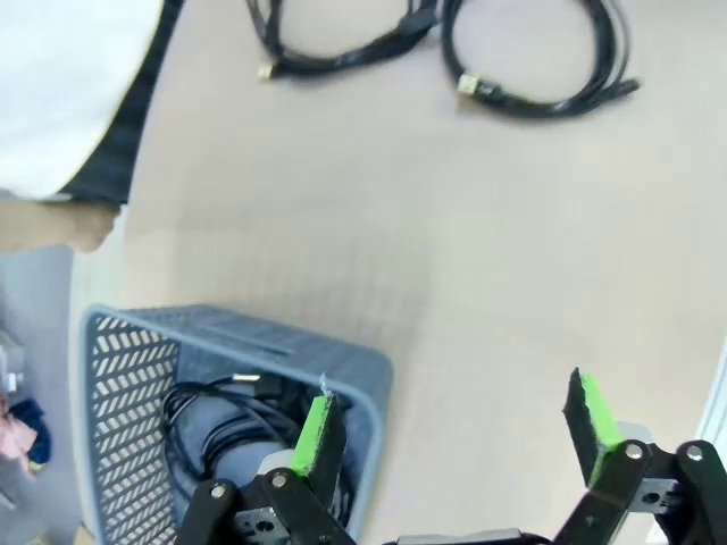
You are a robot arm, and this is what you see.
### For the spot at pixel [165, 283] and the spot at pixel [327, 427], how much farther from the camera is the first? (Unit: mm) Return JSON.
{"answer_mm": 244}

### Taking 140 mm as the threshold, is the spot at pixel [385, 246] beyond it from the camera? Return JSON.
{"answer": true}

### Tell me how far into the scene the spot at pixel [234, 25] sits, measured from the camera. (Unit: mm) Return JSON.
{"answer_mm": 343}

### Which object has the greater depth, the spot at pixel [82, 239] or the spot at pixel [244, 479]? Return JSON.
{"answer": "spot at pixel [82, 239]"}

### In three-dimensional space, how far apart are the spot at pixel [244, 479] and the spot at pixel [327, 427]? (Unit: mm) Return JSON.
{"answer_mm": 295}

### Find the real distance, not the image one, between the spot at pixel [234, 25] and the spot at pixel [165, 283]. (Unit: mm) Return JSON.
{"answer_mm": 267}

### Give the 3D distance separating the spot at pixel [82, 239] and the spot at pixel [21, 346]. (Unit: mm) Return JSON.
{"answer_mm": 1883}

